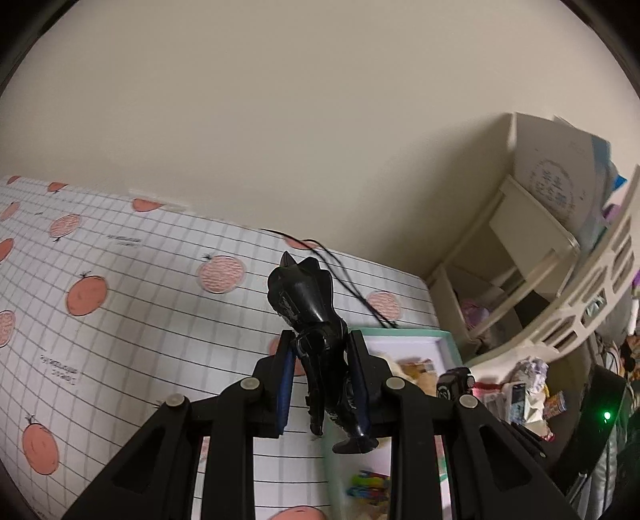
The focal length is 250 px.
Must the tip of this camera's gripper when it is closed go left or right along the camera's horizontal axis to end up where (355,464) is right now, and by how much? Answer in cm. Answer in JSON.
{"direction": "right", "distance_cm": 3.9}

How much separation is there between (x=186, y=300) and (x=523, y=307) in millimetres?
838

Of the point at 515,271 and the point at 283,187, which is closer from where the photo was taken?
the point at 283,187

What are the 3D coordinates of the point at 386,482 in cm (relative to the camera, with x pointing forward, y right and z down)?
(17.6, 6.7, 20.9)

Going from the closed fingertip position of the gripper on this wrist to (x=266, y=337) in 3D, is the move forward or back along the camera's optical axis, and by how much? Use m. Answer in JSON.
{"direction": "forward", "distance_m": 0.156}

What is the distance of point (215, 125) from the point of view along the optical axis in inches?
13.08

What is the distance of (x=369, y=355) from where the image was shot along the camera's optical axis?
97mm

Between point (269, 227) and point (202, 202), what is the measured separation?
0.149m

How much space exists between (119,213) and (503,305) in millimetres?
685

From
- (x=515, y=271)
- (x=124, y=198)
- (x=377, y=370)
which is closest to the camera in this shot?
(x=377, y=370)

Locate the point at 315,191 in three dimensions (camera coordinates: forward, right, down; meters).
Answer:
(0.437, -0.008, -0.156)

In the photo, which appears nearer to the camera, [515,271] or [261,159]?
[261,159]

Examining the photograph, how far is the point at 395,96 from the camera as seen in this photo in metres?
0.305

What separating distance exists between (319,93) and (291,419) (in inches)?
17.52

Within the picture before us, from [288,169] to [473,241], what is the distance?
434mm

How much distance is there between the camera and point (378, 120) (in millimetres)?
338

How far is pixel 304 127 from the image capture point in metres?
0.350

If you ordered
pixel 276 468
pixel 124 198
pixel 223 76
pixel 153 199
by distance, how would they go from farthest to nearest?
1. pixel 153 199
2. pixel 124 198
3. pixel 223 76
4. pixel 276 468

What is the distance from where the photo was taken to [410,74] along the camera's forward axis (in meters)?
0.273

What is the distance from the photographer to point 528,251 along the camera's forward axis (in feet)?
1.039

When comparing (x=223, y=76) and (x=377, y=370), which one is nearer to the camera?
(x=377, y=370)

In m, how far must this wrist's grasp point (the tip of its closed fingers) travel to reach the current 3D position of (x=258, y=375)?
0.050

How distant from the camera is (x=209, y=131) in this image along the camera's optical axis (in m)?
0.339

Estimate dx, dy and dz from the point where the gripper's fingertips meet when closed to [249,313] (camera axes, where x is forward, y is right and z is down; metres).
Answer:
(0.169, -0.088, 0.012)

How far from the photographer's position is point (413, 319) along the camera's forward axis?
1.321 feet

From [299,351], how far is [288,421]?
0.170m

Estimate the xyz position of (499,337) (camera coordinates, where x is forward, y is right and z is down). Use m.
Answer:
(0.566, 0.529, 0.179)
